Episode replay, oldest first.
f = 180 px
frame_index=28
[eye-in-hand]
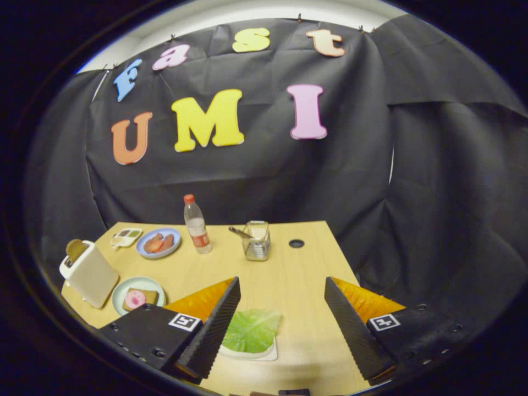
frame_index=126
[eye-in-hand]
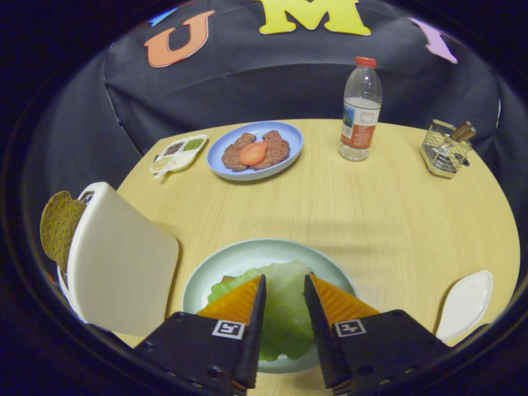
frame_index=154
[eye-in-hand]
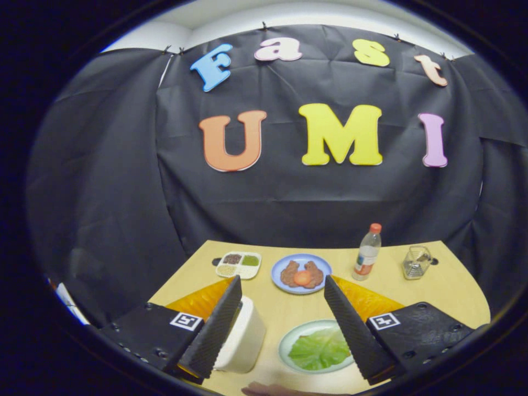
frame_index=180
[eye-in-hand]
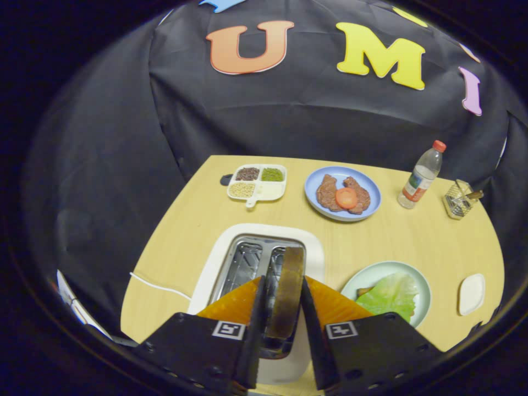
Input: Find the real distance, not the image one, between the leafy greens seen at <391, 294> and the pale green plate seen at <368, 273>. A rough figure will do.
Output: Somewhere around 69 millimeters.
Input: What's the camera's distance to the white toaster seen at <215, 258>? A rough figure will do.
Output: The camera is 176 millimeters from the white toaster seen at <215, 258>.
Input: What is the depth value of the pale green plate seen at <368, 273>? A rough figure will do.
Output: The depth is 256 millimeters.
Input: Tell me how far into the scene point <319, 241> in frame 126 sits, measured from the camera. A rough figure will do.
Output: Point <319, 241> in frame 126 sits about 217 millimeters away.
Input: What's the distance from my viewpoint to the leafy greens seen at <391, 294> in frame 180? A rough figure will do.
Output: 198 millimeters, roughly.
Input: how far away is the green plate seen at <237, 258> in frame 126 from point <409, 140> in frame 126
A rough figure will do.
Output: Best guess: 507 millimeters.
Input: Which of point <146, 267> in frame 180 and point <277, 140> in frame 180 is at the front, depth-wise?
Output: Point <146, 267> in frame 180 is nearer the lens.
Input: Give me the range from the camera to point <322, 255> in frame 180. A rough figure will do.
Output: 160 millimeters.
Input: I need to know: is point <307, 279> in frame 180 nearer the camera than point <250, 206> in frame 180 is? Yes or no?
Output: Yes
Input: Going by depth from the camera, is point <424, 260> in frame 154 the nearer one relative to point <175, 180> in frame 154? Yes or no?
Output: Yes
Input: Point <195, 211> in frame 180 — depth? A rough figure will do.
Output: Somewhere near 441 millimeters.
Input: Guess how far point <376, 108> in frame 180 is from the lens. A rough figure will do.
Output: Depth: 473 millimeters.
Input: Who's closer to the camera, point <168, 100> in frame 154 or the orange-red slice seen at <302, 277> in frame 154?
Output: It looks like the orange-red slice seen at <302, 277> in frame 154 is nearer.
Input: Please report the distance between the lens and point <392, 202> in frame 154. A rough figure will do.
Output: 659 millimeters from the camera.
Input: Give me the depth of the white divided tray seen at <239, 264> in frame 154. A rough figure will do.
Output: About 598 millimeters.
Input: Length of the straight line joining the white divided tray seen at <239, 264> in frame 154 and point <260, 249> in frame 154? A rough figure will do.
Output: That's roughly 153 millimeters.
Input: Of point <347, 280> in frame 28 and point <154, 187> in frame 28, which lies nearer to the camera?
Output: Point <347, 280> in frame 28 is closer.
